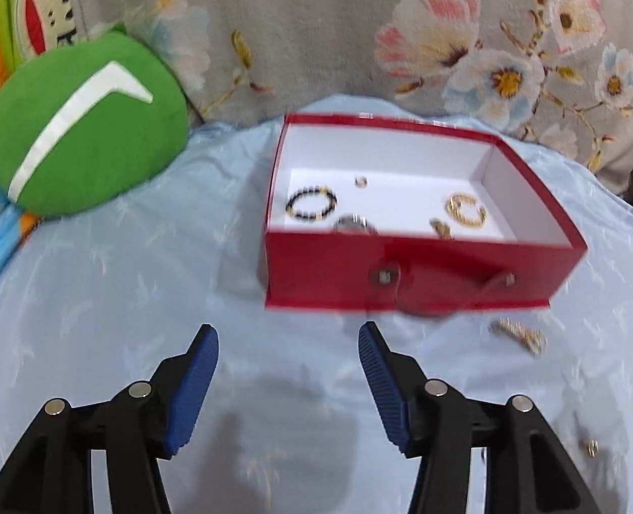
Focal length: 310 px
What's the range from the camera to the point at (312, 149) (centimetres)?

42.2 cm.

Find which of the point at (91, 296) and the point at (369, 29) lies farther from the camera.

The point at (369, 29).

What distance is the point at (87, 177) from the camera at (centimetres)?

34.2 cm.

